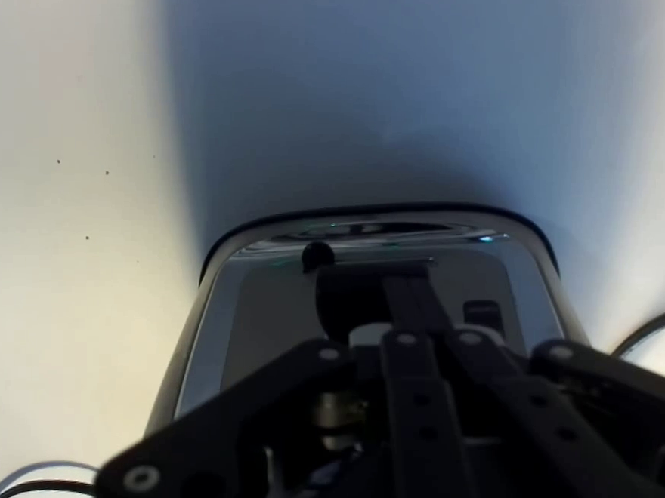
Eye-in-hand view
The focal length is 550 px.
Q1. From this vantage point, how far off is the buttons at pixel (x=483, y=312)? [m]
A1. Approximately 0.187 m.

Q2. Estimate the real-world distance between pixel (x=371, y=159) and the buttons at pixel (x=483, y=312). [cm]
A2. Around 10.3 cm.

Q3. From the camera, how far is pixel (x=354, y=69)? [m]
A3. Depth: 0.246 m.

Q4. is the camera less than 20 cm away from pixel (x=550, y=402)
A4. Yes.

